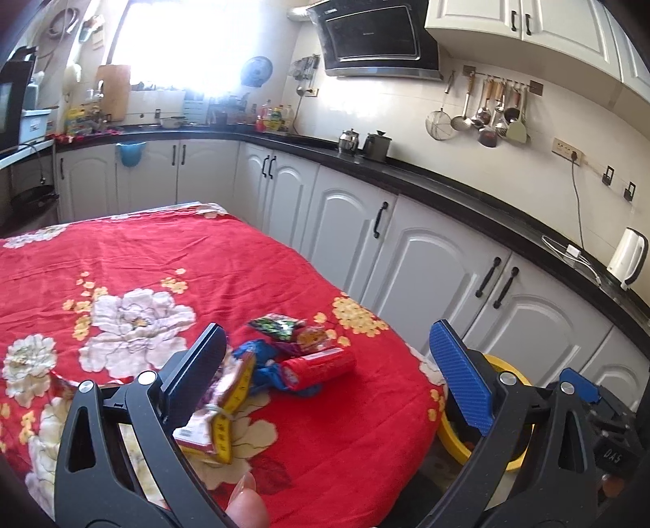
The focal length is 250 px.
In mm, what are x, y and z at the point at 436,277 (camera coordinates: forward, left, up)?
(693, -334, -56)

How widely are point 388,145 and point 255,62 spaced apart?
1444 mm

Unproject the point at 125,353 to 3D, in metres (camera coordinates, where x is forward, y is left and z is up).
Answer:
(0.201, 0.225, -0.108)

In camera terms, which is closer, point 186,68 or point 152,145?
point 152,145

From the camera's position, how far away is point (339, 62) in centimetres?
131.5

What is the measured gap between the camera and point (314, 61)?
1.59 metres

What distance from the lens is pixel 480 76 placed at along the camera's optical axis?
2.658 ft

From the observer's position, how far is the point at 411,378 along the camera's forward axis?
0.28 meters

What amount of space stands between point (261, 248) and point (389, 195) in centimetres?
48.0

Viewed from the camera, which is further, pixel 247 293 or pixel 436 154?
pixel 436 154

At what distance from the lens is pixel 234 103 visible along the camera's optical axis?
1687mm

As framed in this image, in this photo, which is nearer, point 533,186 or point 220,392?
point 220,392

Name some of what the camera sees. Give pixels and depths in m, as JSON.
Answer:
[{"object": "yellow-edged packet", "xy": [222, 410], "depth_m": 0.170}, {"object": "desk", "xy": [163, 260], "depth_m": 0.373}]

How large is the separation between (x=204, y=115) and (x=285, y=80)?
2.678 ft

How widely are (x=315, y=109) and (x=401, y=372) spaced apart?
1.91 m

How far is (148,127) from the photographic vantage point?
1.30 meters

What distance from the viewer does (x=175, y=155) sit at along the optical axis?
4.017ft

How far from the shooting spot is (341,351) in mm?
280
